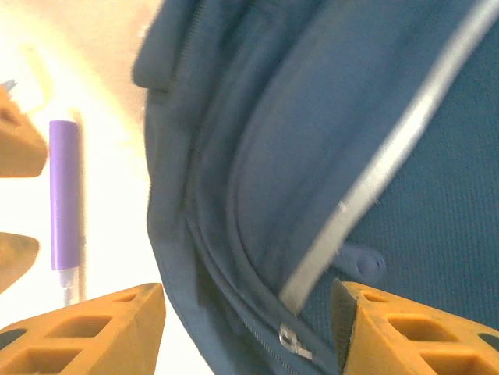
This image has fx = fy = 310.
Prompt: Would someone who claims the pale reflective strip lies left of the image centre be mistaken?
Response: yes

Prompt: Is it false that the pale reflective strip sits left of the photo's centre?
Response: yes

